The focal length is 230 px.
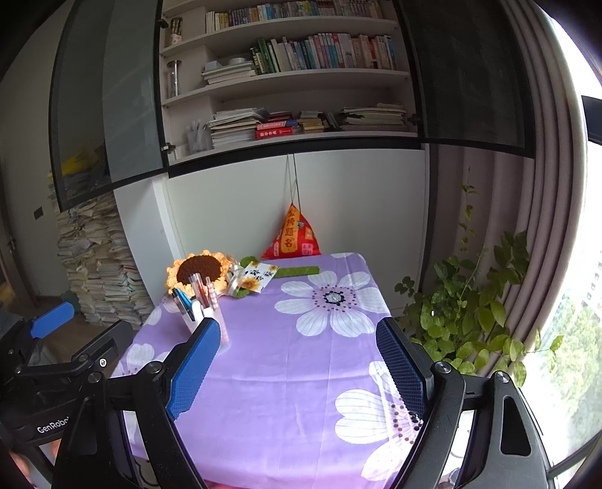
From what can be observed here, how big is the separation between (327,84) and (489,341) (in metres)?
1.15

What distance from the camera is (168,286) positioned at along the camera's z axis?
0.55 metres

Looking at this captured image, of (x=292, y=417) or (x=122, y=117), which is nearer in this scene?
(x=292, y=417)

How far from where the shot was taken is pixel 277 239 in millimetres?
794

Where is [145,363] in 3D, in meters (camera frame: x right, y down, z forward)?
(-0.315, 0.218, 0.362)

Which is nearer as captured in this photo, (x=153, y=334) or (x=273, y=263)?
(x=153, y=334)

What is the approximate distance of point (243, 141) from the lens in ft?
2.57

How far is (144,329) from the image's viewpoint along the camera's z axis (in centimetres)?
45.8

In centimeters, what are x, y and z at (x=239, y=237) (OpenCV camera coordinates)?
(-23.4, -7.7, 89.5)

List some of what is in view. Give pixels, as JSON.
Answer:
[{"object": "cup", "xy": [199, 320]}]

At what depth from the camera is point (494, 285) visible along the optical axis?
482 millimetres

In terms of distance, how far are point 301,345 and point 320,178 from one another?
60.1 centimetres

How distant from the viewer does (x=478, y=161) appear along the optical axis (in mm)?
533

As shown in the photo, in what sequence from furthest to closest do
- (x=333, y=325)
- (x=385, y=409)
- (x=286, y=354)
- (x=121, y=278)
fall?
(x=121, y=278), (x=333, y=325), (x=286, y=354), (x=385, y=409)

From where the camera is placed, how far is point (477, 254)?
586 millimetres

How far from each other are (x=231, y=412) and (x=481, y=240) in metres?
0.83

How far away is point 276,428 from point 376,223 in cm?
80.1

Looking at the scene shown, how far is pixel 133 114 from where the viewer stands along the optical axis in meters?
0.61
